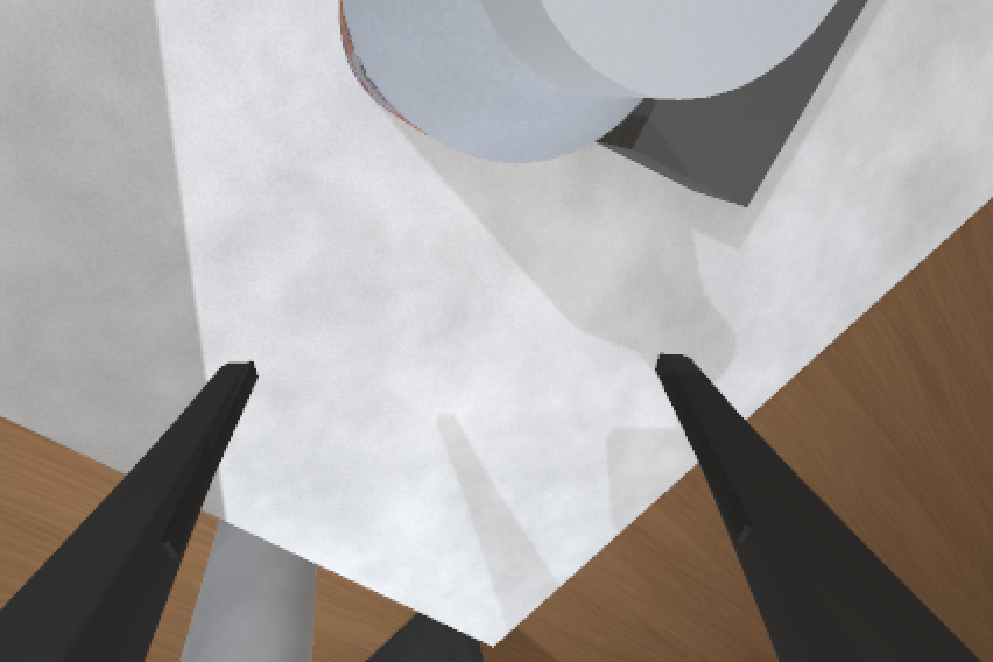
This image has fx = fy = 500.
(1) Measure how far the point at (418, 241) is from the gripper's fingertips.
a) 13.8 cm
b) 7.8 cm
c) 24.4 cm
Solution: b)
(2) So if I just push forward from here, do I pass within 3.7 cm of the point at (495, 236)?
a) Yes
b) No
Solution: a)
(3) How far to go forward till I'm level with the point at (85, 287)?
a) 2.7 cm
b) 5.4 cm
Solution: b)
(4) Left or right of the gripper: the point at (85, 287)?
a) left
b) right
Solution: a)
